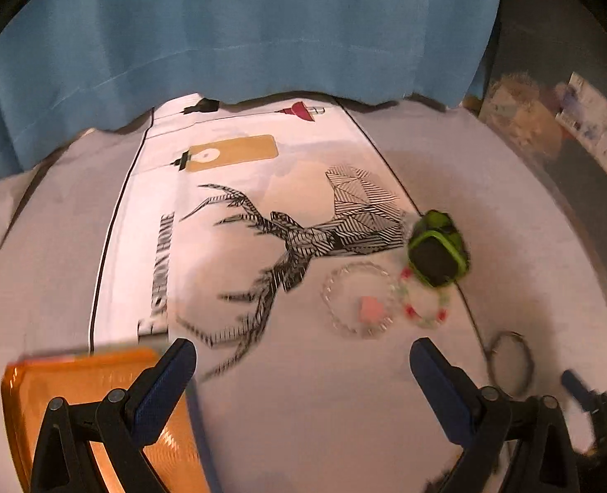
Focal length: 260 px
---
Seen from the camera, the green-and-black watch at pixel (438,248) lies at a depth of 6.8 inches.
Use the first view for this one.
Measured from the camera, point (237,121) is 13.3 inches away.
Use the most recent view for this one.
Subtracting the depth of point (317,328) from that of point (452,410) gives -4.4 inches.
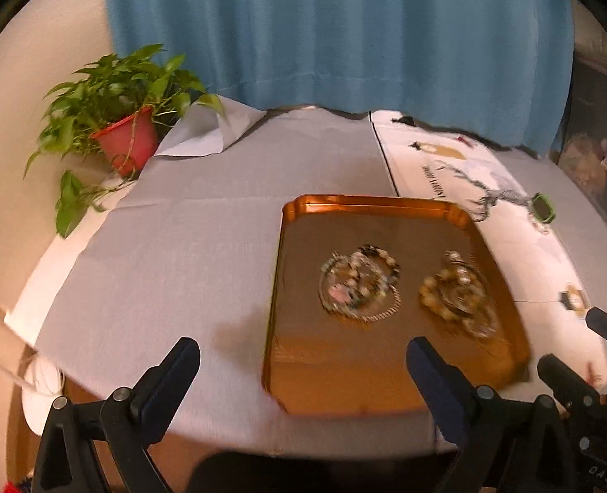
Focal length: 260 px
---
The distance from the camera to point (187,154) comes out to 19.3 inches.
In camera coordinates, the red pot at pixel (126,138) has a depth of 15.4 inches.
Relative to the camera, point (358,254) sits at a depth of 10.3 inches.
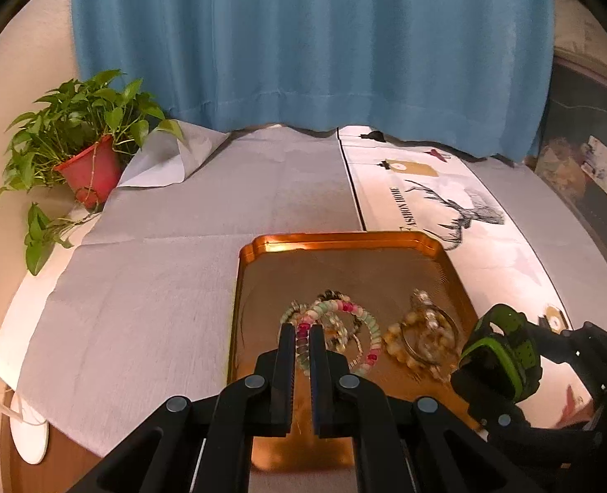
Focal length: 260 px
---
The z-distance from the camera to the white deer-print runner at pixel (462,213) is 14.9 inches.
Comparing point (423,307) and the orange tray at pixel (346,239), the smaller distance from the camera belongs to point (423,307).
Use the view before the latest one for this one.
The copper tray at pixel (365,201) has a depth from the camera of 12.9 inches.
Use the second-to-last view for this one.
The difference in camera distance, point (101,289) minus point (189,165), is -8.2 inches.
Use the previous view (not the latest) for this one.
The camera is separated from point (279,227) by 12.5 inches.
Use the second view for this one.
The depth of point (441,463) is 4.8 inches.
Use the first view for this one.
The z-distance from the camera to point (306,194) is 9.8 inches.
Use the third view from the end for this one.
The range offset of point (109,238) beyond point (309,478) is 3.9 inches.
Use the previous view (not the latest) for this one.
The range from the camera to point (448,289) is 9.2 inches.
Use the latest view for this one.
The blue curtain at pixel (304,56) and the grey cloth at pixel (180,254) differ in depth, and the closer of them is the grey cloth.
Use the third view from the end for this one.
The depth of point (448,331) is 6.8 inches.
